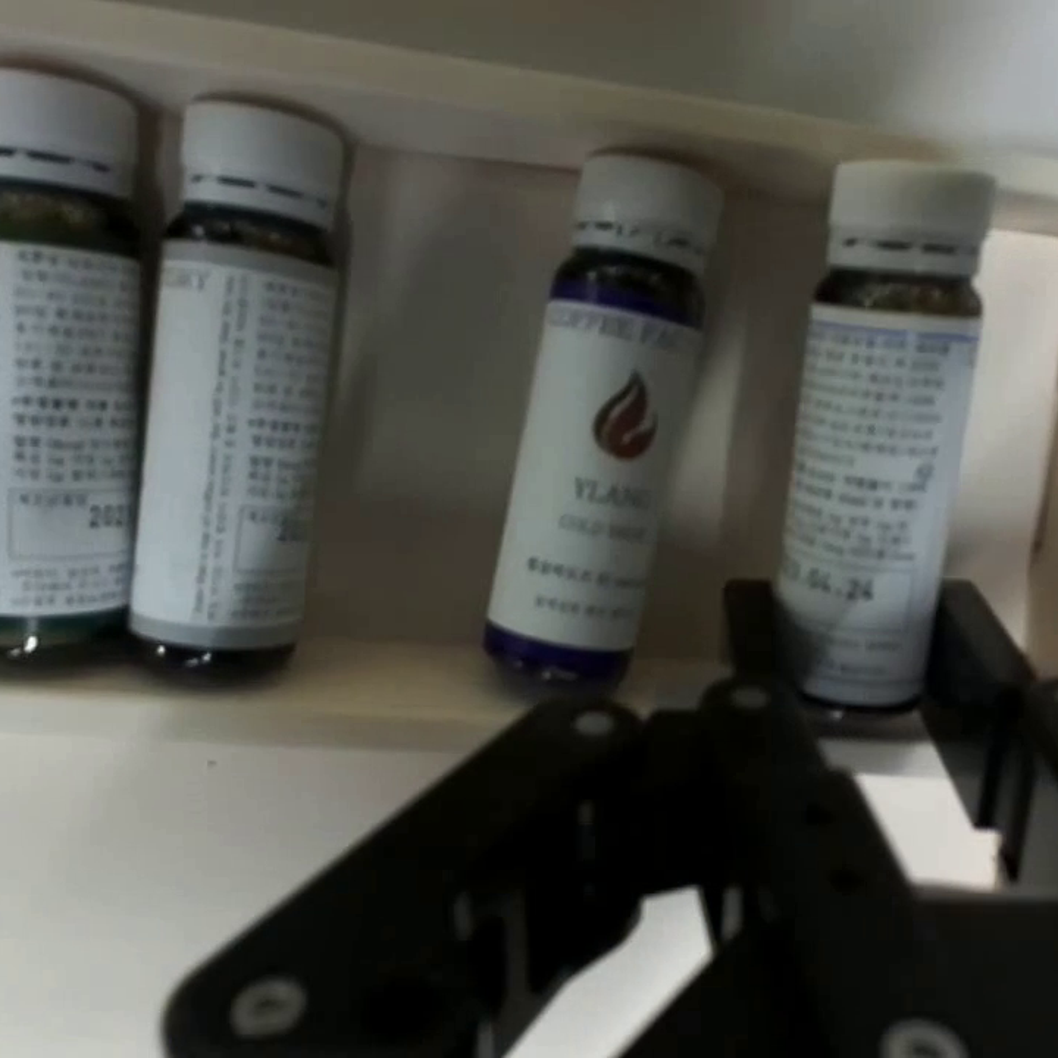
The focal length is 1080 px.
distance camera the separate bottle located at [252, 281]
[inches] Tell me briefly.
Around 5.6 in.
